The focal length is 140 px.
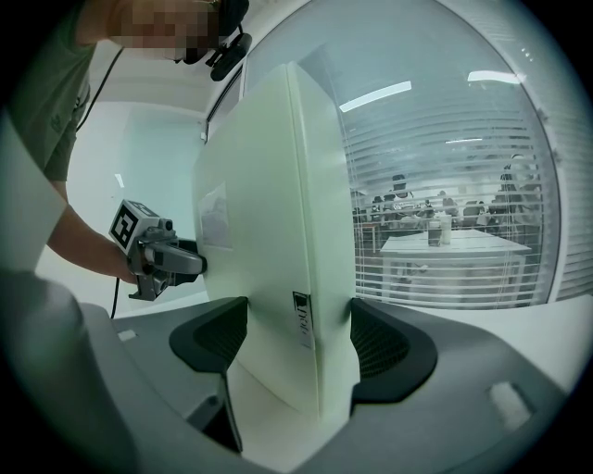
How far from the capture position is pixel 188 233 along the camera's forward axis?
104.3cm

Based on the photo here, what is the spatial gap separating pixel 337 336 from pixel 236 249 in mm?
94

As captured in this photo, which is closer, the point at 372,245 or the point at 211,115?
the point at 372,245

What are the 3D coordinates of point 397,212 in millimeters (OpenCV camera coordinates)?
(232, -47, 281)

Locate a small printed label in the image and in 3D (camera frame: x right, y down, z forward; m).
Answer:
(302, 318), at (0.003, 0.047, 0.070)

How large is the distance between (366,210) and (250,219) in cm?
32.3

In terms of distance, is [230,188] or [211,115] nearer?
[230,188]

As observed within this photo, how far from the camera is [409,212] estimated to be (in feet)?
0.86

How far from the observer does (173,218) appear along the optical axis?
0.96 m

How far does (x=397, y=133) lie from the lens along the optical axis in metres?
0.24

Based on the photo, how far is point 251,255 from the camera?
0.303 ft

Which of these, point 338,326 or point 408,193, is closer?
point 338,326

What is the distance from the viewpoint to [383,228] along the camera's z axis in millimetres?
309

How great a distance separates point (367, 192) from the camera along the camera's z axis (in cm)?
32.3

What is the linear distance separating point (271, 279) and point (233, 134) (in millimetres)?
112

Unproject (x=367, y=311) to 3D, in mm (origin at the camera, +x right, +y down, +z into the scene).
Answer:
(37, 42, 65)

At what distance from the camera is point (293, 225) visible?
2.61 inches

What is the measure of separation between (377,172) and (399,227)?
5.56 inches
